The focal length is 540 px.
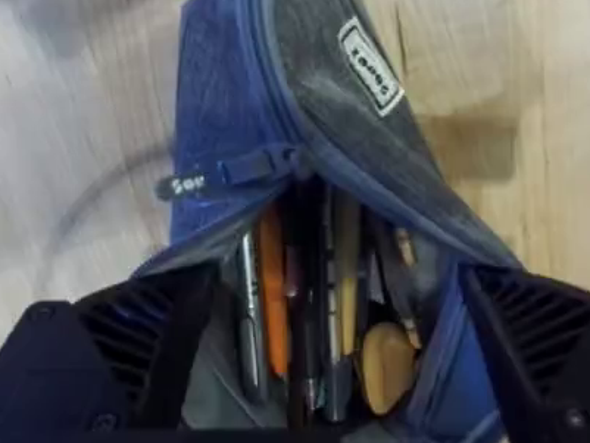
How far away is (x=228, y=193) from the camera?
0.685 feet

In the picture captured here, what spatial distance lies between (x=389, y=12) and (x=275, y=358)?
0.540ft

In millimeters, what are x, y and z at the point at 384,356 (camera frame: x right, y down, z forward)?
(41, 62, 243)

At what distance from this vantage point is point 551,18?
24.6 centimetres

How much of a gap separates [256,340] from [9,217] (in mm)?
129

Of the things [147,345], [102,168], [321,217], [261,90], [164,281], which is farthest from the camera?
[102,168]

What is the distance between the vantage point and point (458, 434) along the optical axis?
0.22m

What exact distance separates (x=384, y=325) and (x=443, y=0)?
151 mm

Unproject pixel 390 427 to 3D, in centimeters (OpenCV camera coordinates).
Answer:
(4.5, 9.6, 24.7)

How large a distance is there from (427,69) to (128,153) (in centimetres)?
14.4

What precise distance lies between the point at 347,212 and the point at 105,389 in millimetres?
138

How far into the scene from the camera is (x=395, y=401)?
0.25 m

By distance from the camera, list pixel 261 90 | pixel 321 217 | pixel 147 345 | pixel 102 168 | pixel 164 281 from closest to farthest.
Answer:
1. pixel 147 345
2. pixel 164 281
3. pixel 261 90
4. pixel 321 217
5. pixel 102 168

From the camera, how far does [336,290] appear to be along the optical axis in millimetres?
239

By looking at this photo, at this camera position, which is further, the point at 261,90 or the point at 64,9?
the point at 64,9

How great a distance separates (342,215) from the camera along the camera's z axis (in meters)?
0.23

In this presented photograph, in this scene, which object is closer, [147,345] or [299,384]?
[147,345]

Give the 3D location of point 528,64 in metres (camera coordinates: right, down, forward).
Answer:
(0.111, -0.075, 0.250)

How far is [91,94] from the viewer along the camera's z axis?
24.8cm

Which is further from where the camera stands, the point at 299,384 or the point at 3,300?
the point at 3,300

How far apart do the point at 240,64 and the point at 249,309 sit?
102 mm

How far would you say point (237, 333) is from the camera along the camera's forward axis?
0.777 feet

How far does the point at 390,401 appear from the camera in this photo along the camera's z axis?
0.807 ft
